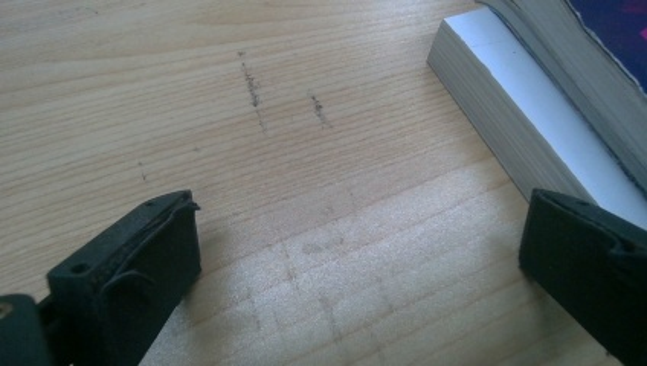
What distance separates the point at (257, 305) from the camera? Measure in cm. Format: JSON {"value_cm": 9.2}
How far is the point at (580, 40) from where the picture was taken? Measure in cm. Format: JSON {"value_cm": 8.9}
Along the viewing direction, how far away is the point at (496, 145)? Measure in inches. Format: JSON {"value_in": 4.3}
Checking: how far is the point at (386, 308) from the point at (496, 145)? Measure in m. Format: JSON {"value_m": 0.065}
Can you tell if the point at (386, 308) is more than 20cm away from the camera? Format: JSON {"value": false}
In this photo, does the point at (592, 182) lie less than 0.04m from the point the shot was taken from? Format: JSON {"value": false}
